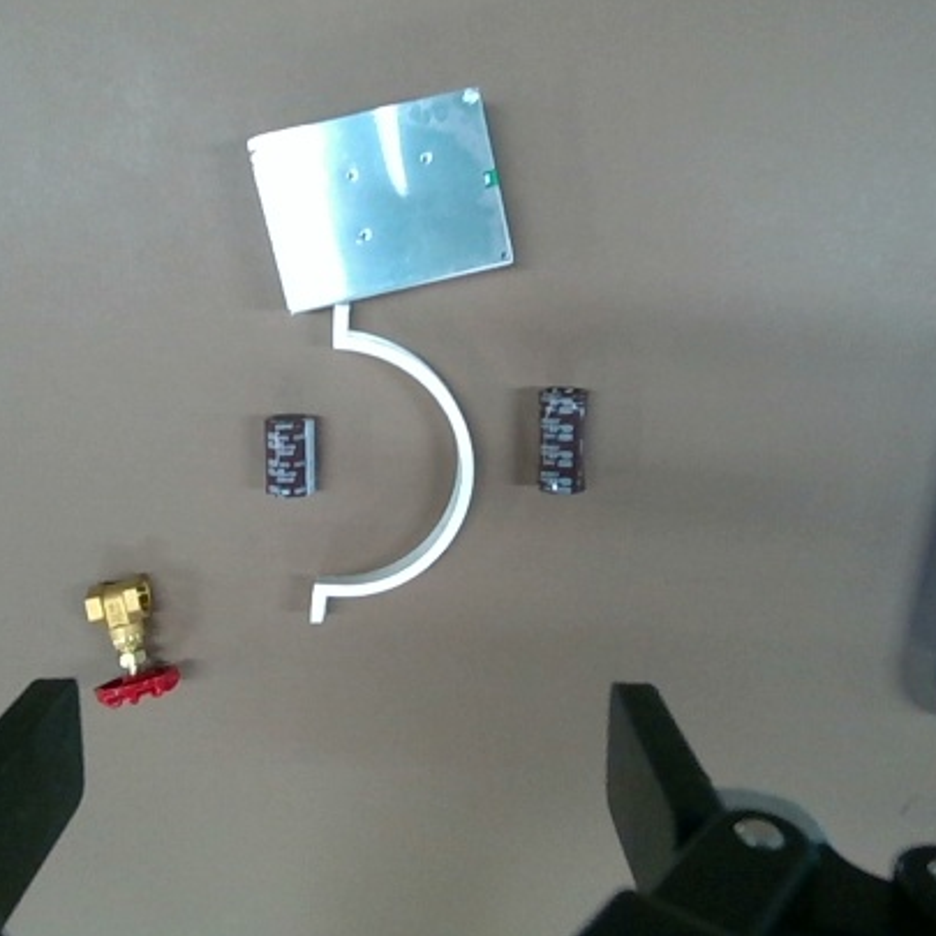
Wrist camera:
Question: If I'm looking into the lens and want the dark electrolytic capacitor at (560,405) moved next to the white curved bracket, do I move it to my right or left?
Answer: right

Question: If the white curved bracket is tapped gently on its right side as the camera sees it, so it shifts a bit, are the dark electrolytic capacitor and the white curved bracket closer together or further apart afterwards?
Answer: further apart

